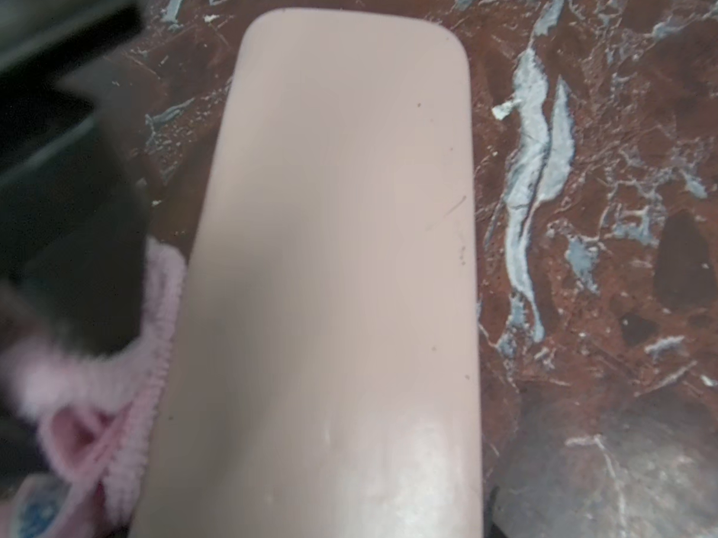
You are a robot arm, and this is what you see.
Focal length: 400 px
Query: Could you estimate how far the surface at (498,426) is from the camera?
Result: 11.3 cm or so.
Query: Roughly how far is the surface at (415,121) from the surface at (484,124) in the actual scene?
Result: Approximately 5.7 cm.
Query: Now determine: the surface at (484,124) or the surface at (296,188), which is farther from the camera?
Result: The surface at (484,124) is further away.
Query: Distance of the surface at (296,188) relative to the surface at (628,145)?
Result: 11.4 cm
Query: Would you say the surface at (415,121) is behind the surface at (628,145), depth-wise, from the camera's view? Answer yes or no.
Result: no
Query: Using depth, how far is the surface at (498,426) from the surface at (708,52)?
Result: It's about 13.9 cm.
Query: Quick one: depth of the surface at (535,210)?
Result: Roughly 13.7 cm.
